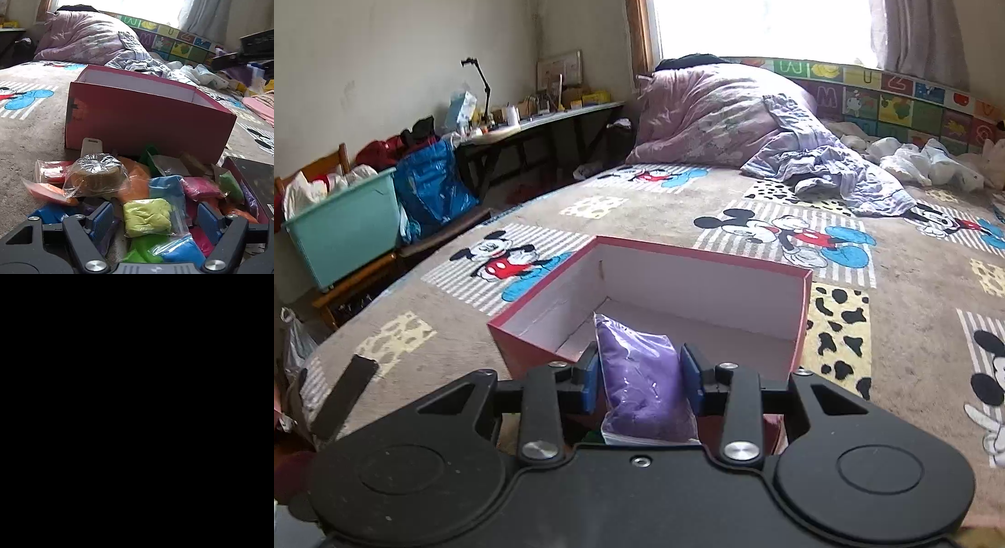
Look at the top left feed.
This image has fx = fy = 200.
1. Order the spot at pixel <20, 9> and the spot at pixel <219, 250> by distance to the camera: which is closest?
I'd say the spot at pixel <219, 250>.
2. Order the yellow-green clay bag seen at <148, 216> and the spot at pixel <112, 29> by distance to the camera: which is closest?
I'd say the yellow-green clay bag seen at <148, 216>.
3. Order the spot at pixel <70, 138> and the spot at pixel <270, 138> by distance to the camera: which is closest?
I'd say the spot at pixel <70, 138>.
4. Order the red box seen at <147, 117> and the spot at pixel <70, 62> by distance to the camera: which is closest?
I'd say the red box seen at <147, 117>.
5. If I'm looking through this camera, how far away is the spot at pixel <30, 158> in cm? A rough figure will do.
It's about 26 cm away.
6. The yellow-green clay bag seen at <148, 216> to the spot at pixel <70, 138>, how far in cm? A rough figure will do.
The distance is about 18 cm.
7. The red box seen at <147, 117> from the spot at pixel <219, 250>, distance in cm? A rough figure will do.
Estimated: 25 cm.
